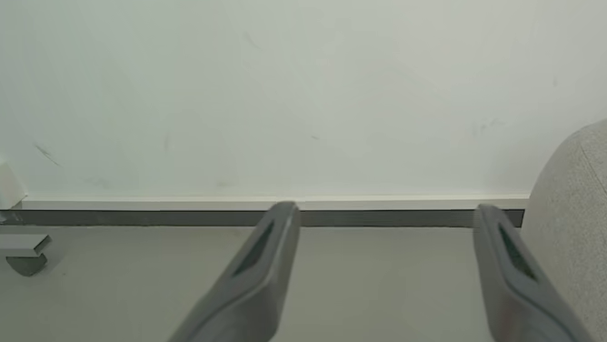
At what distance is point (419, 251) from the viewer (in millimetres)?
772

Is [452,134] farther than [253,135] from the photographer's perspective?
No

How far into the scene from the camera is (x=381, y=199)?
0.810 m

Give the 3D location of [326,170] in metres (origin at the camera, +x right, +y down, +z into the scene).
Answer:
(0.042, -0.002, 0.819)

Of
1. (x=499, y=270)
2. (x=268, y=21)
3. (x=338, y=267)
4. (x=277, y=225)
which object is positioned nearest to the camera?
(x=499, y=270)

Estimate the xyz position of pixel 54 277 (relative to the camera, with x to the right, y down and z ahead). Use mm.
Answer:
(-462, 202, 917)

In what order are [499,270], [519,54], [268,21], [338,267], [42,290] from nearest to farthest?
[499,270] → [519,54] → [268,21] → [338,267] → [42,290]

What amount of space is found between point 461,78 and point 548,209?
32.5cm

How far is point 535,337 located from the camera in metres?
0.066

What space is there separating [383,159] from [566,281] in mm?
469

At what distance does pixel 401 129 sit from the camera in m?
0.734

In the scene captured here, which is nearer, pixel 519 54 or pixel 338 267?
pixel 519 54

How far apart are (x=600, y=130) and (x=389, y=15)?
35.5cm

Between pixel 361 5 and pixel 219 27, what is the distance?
0.744 feet

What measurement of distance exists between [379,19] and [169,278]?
577 millimetres

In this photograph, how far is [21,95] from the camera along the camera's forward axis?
90.9cm

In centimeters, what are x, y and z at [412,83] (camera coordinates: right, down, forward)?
(16.9, -14.0, 68.8)

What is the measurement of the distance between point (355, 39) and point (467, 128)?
229 mm

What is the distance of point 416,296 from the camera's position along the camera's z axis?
27.02 inches

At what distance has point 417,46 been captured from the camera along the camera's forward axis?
655mm

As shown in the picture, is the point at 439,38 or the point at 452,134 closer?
the point at 439,38

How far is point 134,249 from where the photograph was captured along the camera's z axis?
3.103 feet

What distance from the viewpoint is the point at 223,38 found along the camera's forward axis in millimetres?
740
